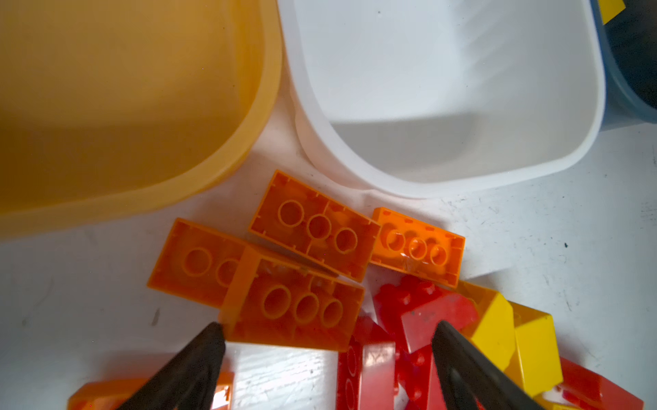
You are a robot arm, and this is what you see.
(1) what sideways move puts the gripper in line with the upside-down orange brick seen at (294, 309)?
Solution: 1.4 cm left.
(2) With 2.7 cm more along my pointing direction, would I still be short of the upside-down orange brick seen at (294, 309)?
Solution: No
